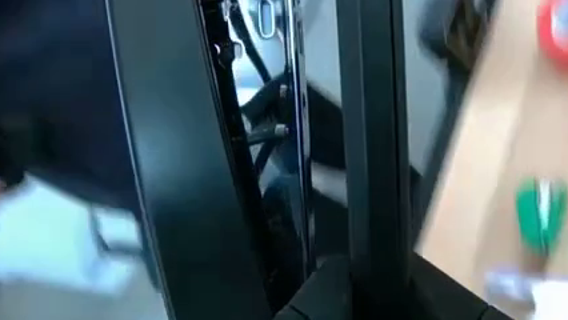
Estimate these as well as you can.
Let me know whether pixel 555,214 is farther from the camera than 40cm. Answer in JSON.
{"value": false}
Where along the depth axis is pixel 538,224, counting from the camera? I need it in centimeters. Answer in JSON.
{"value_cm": 23.7}
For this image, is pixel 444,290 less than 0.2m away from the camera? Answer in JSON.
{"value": true}
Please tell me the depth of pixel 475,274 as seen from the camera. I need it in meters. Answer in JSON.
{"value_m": 0.270}
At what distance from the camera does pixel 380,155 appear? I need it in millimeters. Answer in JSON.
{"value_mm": 76}
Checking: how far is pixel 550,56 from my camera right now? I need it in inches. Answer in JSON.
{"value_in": 10.6}
